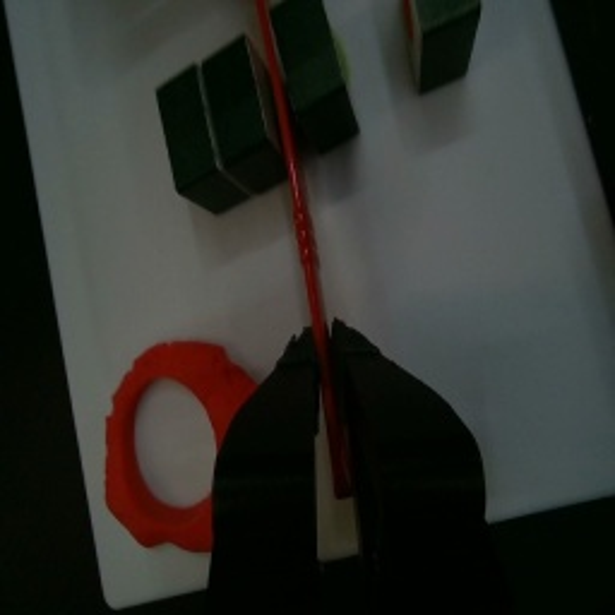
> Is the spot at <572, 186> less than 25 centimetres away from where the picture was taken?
Yes
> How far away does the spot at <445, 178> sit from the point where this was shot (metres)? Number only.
0.171
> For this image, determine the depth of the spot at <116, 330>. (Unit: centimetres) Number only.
21.3
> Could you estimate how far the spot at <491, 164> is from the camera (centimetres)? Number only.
16.6
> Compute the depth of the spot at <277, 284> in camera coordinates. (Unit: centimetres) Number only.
18.9
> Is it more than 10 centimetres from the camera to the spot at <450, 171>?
Yes
